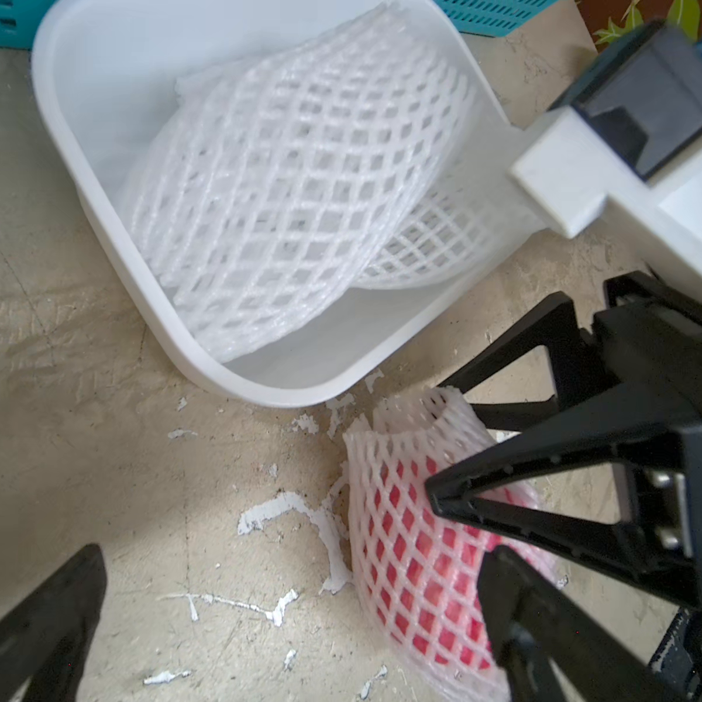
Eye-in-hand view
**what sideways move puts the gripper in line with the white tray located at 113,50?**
Should be 7.0 centimetres to the left.

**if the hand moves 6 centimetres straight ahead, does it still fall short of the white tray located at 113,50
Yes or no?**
yes

